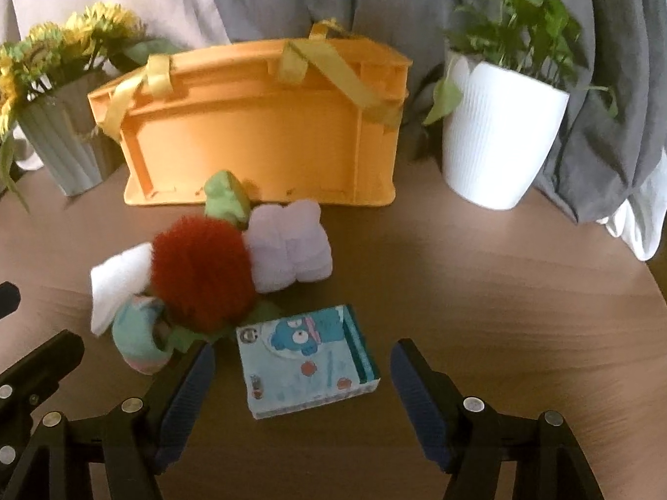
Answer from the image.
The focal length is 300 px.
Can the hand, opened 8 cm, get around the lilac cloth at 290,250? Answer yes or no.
yes
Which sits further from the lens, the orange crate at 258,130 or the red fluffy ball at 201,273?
The orange crate is further away.
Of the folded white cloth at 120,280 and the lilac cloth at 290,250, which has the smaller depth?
Going with the lilac cloth.
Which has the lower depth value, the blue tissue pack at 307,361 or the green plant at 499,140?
Going with the blue tissue pack.
